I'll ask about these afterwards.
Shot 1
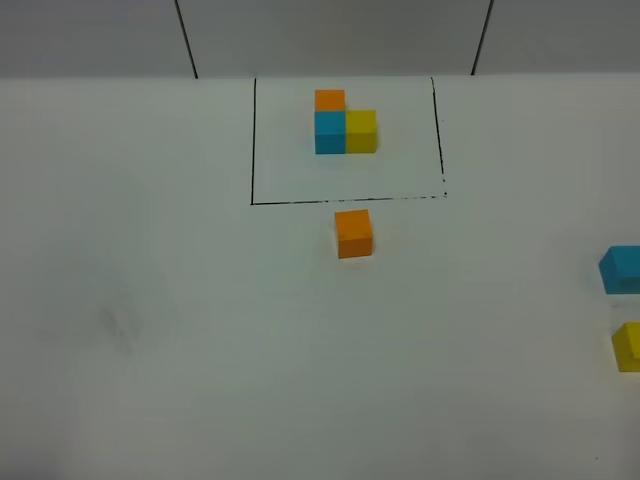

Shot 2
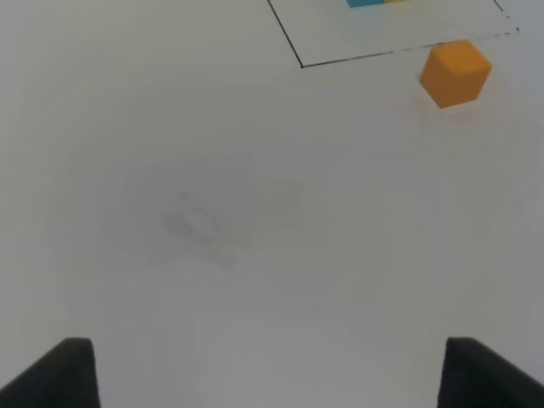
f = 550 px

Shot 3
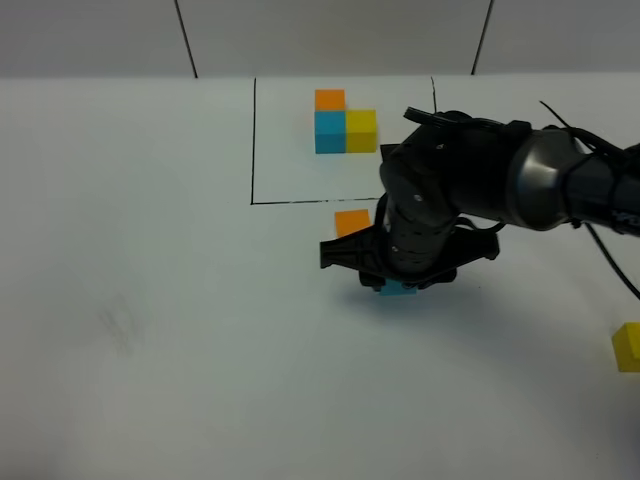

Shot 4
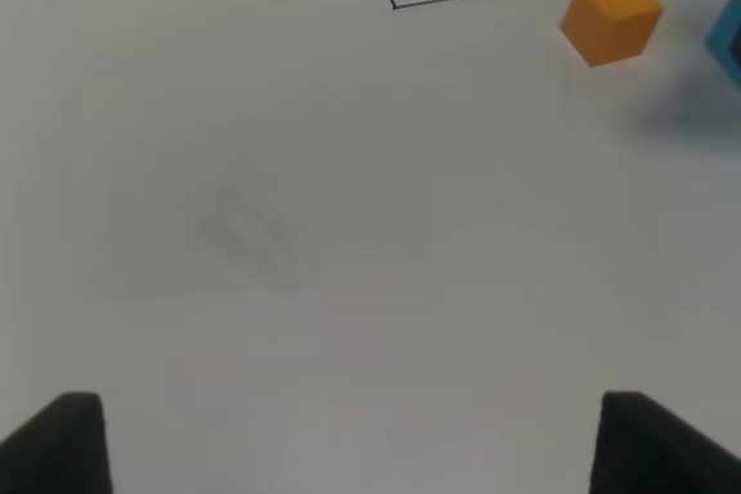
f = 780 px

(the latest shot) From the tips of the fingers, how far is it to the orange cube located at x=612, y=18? roughly 0.412 m
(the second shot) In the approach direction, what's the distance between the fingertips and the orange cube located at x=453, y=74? roughly 0.379 m
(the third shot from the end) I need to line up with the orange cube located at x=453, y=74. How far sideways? right 0.164 m
